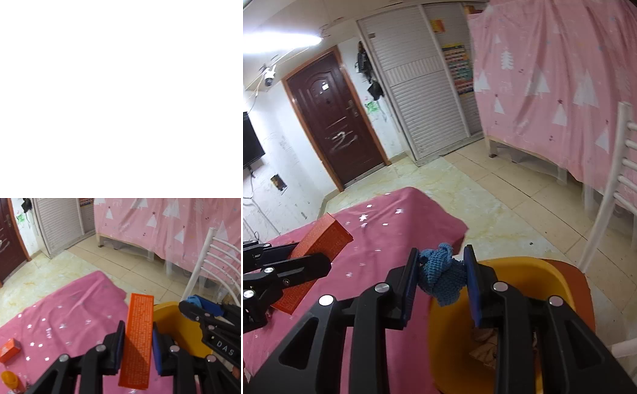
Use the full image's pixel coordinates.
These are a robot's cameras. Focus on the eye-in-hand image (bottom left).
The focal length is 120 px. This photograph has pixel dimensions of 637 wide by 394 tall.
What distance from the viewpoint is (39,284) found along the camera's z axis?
4.824 feet

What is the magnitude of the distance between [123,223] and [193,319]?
4.848 feet

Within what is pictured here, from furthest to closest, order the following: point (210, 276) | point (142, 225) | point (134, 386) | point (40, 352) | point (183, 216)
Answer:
point (142, 225) → point (210, 276) → point (183, 216) → point (40, 352) → point (134, 386)

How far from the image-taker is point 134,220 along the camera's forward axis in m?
1.213

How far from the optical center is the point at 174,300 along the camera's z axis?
115.1 centimetres

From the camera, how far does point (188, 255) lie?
1.022 meters

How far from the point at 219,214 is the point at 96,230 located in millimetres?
1623

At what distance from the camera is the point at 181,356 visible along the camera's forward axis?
0.065 m

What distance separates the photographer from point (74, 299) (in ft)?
0.840

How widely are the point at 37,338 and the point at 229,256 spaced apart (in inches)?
23.91

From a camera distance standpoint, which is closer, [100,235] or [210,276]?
[210,276]

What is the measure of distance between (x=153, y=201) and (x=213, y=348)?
4.472 ft

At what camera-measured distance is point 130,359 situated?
0.292 feet

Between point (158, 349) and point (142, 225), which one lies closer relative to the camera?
point (158, 349)

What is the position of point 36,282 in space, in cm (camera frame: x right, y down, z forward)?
(-125.0, -19.5, 149.5)

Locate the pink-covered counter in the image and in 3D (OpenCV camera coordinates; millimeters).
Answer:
(59,314), at (-129, 39, 234)

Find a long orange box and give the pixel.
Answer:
(139,329)

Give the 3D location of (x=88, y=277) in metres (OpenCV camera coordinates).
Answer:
(-0.078, -0.045, 0.294)

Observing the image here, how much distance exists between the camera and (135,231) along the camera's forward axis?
127.8 centimetres
